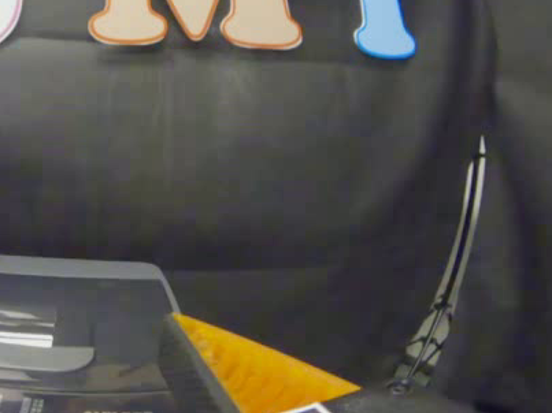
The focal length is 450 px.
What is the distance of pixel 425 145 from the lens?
765 millimetres

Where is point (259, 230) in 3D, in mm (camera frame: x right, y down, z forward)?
(-22, 37, 626)

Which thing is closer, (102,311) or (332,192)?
(102,311)

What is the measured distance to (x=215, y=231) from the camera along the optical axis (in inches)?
23.38

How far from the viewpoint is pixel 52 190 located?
483 millimetres

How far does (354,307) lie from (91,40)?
61.4 cm

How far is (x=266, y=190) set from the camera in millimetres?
620

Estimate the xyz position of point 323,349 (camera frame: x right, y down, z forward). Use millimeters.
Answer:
(104, 268, 729)

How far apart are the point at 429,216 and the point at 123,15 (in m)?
0.633

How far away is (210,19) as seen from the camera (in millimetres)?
548

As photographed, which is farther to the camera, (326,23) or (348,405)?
(326,23)

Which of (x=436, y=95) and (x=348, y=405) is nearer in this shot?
(x=348, y=405)

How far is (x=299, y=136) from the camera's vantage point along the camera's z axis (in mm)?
634

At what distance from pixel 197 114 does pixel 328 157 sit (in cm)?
21.4

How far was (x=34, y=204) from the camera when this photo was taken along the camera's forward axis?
0.475 metres

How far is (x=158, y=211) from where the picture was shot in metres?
0.551

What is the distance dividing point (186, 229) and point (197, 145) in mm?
123

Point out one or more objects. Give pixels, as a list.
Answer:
- washing machine (15, 400)
